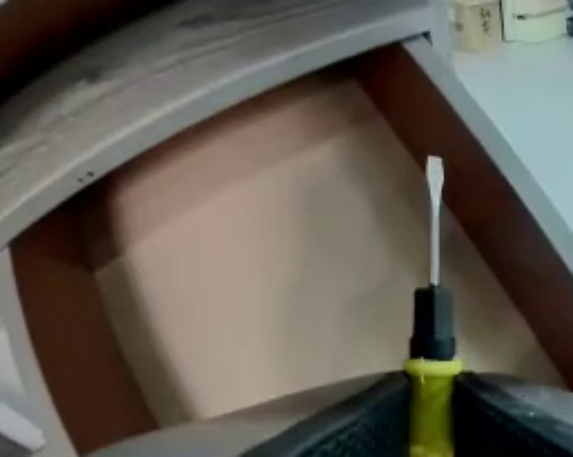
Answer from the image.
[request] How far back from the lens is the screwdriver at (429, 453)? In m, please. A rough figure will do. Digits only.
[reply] 0.1
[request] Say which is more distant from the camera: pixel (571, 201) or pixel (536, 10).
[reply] pixel (536, 10)
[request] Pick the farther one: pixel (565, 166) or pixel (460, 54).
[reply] pixel (460, 54)
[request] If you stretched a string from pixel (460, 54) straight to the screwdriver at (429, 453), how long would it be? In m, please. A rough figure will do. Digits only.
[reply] 2.9
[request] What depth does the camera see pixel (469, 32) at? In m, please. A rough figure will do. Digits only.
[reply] 2.1
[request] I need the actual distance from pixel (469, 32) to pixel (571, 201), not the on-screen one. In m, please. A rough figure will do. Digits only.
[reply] 2.1
